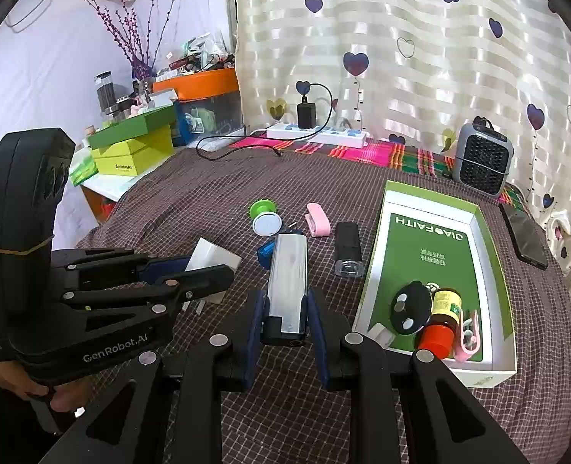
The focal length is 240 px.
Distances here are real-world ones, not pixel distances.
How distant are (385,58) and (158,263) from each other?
23.44 inches

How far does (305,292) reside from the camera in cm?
12.4

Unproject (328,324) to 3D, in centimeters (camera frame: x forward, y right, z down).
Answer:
(8.8, 1.7, 3.7)

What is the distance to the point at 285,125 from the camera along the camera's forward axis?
612 millimetres

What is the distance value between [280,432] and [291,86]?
29.00 inches

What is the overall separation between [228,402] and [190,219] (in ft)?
0.824

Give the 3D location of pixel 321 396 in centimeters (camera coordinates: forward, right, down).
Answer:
(13.7, 2.6, 11.7)

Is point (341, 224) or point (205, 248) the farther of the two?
point (341, 224)

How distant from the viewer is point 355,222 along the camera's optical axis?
291 millimetres

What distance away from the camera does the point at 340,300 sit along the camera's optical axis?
205 mm

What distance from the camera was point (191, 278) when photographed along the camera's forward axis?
132mm

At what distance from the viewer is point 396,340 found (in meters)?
0.164

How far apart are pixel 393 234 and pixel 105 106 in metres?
1.129

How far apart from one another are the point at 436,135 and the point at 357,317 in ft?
1.772

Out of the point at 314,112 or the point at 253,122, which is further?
the point at 253,122

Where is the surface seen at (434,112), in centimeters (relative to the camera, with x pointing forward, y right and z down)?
(43.6, 36.6, -29.2)

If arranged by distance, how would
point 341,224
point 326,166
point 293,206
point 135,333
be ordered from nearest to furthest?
point 135,333 < point 341,224 < point 293,206 < point 326,166

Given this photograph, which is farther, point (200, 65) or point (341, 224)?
point (200, 65)

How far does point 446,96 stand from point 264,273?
0.567 m

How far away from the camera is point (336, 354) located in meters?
0.072

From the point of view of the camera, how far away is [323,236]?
0.273 metres

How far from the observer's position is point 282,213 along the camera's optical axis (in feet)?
1.028

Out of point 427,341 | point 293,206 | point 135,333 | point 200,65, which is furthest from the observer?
point 200,65
